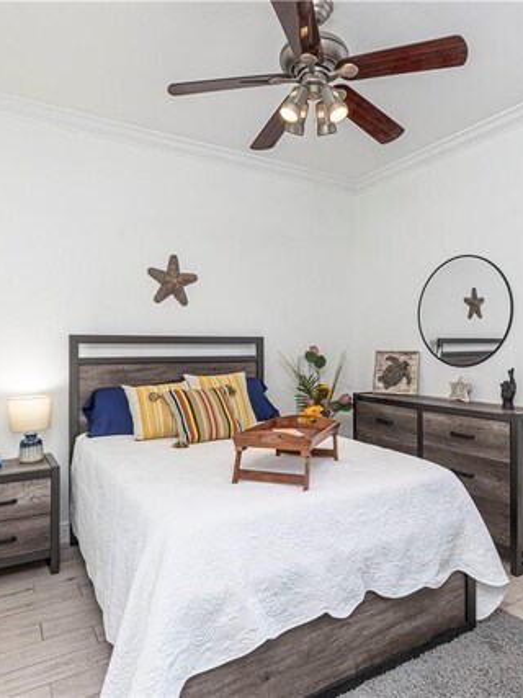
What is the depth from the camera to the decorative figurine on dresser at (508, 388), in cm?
314.6
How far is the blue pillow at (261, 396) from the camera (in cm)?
367.4
